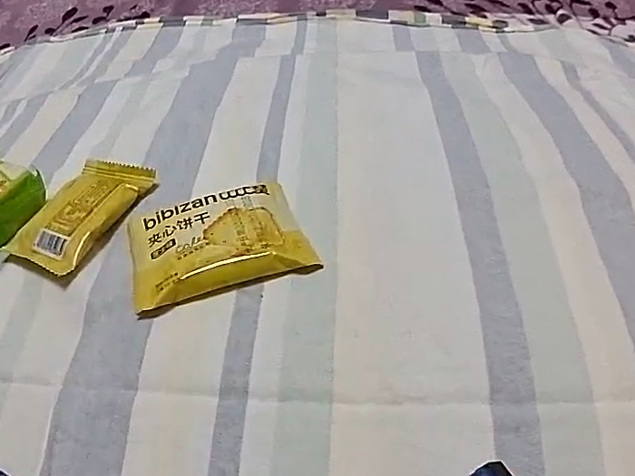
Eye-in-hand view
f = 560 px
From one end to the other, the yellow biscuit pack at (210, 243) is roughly 7 cm.
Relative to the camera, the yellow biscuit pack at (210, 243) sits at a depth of 23 cm.
